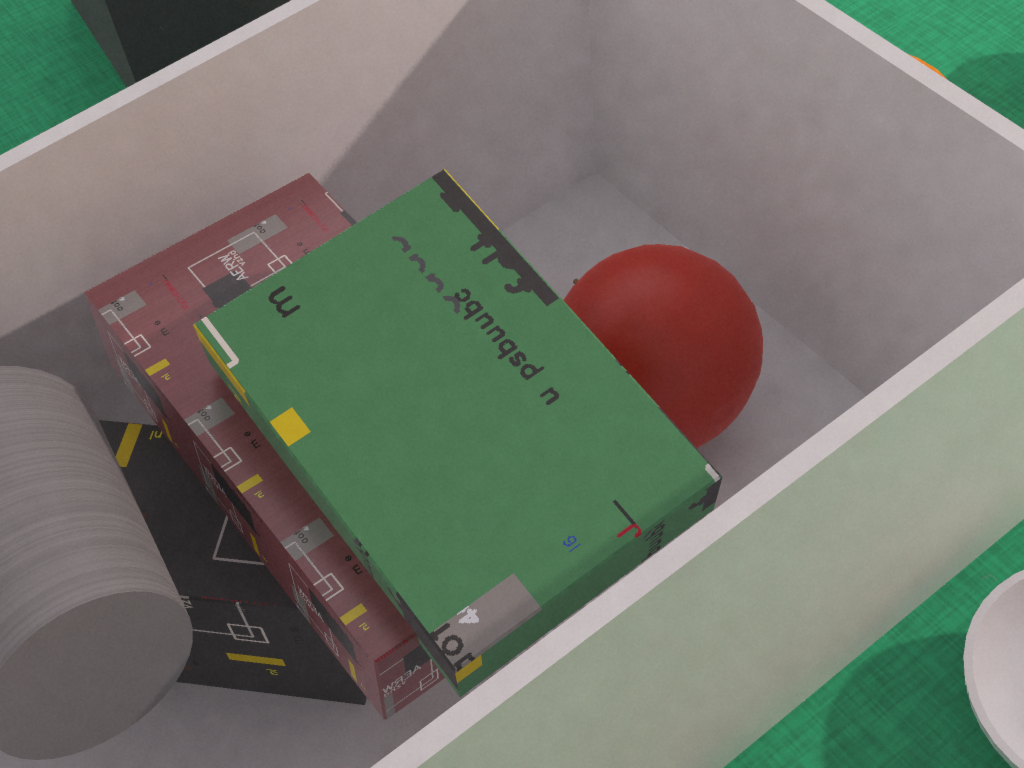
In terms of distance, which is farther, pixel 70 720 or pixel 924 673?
pixel 924 673

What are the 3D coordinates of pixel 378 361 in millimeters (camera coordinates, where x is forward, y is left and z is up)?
(441, 41, 7)

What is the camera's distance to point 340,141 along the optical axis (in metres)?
0.561

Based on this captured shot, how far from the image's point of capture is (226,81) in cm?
50.6

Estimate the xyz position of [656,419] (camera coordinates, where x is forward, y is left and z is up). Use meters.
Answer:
(0.430, -0.043, -0.011)

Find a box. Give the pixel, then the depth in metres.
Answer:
(458, 426), 0.430 metres

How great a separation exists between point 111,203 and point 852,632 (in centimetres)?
30.1

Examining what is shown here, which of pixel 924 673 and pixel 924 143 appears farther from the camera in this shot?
pixel 924 673

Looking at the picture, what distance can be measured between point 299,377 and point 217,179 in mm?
127

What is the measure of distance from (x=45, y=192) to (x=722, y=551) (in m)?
0.264

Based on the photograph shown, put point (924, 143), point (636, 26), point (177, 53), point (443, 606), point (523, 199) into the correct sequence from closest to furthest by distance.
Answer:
point (443, 606), point (924, 143), point (636, 26), point (523, 199), point (177, 53)

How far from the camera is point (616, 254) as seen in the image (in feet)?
1.814

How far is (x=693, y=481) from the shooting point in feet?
1.379

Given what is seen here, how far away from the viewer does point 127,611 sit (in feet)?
1.310

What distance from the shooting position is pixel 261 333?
0.446 m

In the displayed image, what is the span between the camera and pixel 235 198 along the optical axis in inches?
21.43

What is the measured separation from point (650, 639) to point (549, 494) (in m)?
0.058

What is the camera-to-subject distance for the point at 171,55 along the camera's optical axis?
2.300 feet
